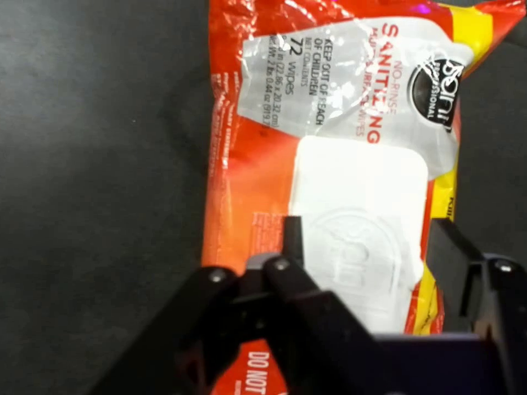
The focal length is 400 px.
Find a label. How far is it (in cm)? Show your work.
Pixel: (352, 80)
Opposite edges: (245, 41), (455, 107)
Apparent size = sqrt((455 - 245)^2 + (107 - 41)^2) = 220 px
Physical size: about 10.3 cm
Distance from the camera = focal length * physical size / apparent size = 400 * 10.3 / 220 = 18.7 cm
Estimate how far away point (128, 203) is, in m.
0.227
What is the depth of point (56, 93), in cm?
21.2
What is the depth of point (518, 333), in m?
0.087
